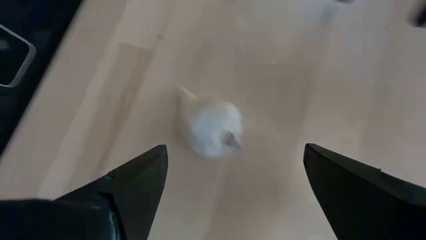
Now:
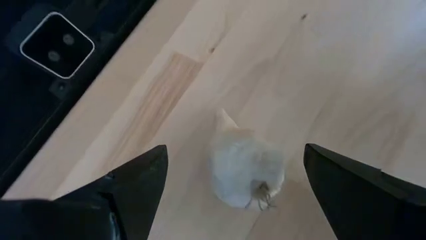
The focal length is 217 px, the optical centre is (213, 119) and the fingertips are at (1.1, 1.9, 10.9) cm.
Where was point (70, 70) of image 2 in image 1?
[11, 76]
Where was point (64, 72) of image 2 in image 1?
[5, 79]
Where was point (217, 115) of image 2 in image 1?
[179, 94]
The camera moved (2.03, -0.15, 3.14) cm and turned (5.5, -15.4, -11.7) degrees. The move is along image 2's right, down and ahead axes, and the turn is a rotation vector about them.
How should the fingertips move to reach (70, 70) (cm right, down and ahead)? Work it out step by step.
In image 1: (11, 76)
Lens distortion: small
With the camera's turn undone = (11, 76) rotated by (-5.5, 15.4, 11.7) degrees = (110, 75)
Shift in x = 110 - 70 = 40 px
Pixels from centre = 110 - 213 = -103 px
Depth = (focal length · move right - pixels from centre · move ahead) / shift = (217 · 2.03 - (-103) · 3.14) / 40 = (440.51 - (-323.42)) / 40 = 763.93 / 40 = 19.1 cm
Right of the camera ≈ -12.8 cm
Down from the camera ≈ -4.4 cm
Offset = (right, down, depth) - fingertips = (-12.8, -4.4, 19.1) - (1.1, 1.9, 10.9) = (-13.9, -6.3, 8.2) cm
Between the fingers? no
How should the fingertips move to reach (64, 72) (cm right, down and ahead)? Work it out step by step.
In image 1: (5, 79)
Lens distortion: small
With the camera's turn undone = (5, 79) rotated by (-5.5, 15.4, 11.7) degrees = (105, 77)
Shift in x = 105 - 64 = 41 px
Pixels from centre = 105 - 213 = -108 px
Depth = (focal length · move right - pixels from centre · move ahead) / shift = (217 · 2.03 - (-108) · 3.14) / 41 = (440.51 - (-339.12)) / 41 = 779.63 / 41 = 19.0 cm
Right of the camera ≈ -13.2 cm
Down from the camera ≈ -4.2 cm
Offset = (right, down, depth) - fingertips = (-13.2, -4.2, 19.0) - (1.1, 1.9, 10.9) = (-14.3, -6.1, 8.1) cm
Between the fingers? no
